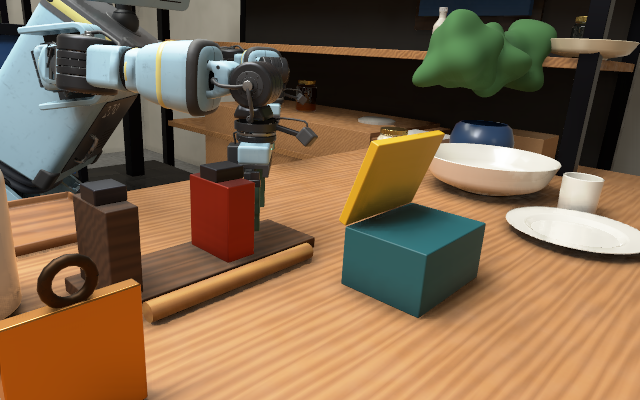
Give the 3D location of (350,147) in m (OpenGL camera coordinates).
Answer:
(0.131, 0.225, -2.010)

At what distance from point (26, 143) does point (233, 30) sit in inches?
111.29

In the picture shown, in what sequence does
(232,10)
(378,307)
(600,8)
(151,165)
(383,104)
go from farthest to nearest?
1. (232,10)
2. (383,104)
3. (151,165)
4. (600,8)
5. (378,307)

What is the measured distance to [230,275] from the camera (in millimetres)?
639

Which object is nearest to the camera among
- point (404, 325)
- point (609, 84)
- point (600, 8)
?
point (404, 325)

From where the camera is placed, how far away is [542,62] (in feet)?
4.702

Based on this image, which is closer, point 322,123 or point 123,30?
point 123,30

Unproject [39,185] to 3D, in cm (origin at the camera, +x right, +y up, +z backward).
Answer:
(-73.1, 3.8, -122.1)

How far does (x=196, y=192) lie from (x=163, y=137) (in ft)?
7.940

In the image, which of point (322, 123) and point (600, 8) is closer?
point (600, 8)

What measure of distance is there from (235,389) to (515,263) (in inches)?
21.11

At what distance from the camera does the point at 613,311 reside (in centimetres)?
65.4

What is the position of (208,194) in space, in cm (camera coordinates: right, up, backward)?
(-16.3, 0.8, -68.4)

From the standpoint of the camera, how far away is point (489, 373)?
0.507 m

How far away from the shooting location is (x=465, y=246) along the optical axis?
667 mm

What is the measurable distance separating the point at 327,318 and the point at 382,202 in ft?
0.660

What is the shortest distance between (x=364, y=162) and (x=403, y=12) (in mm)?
2018

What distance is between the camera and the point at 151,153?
4.840 meters

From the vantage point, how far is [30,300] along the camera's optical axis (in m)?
0.595

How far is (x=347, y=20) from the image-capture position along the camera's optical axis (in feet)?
8.588

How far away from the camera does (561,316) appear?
63.2cm

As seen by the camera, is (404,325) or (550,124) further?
(550,124)

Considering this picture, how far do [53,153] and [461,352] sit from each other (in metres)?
1.114
